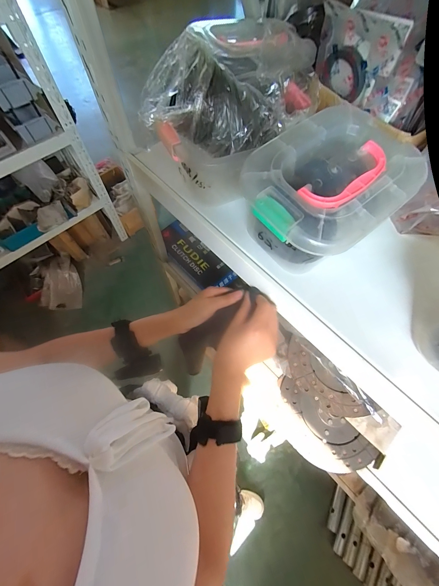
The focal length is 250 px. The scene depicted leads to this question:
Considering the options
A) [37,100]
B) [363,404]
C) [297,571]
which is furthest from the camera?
[297,571]

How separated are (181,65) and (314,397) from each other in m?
0.643

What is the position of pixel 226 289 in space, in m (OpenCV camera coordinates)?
(0.012, -0.005, 0.420)

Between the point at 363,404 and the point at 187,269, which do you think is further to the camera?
the point at 187,269

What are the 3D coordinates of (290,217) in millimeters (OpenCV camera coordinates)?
(71, -75, 249)

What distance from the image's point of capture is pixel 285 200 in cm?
25.2

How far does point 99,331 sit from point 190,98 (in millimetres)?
333

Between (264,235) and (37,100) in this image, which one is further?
(37,100)

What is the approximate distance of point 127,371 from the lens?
1.319 ft

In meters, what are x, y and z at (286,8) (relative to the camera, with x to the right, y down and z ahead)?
(0.115, -0.488, 0.427)

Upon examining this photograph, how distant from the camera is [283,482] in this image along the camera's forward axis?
113.5 cm

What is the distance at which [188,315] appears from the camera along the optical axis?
0.389 meters

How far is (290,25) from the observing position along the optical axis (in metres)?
0.419

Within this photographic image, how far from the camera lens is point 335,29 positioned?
0.318 meters

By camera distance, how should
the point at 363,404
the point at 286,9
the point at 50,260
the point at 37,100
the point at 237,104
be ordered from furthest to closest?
the point at 50,260 > the point at 37,100 > the point at 363,404 > the point at 286,9 > the point at 237,104

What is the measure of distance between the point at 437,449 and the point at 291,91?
0.842 metres

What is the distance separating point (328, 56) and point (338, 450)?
717 mm

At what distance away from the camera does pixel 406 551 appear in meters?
0.673

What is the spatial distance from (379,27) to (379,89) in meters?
0.068

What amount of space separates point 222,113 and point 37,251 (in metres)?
1.517

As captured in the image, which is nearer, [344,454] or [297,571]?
[344,454]

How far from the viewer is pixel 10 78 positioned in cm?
80.4

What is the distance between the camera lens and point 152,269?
166.1 cm
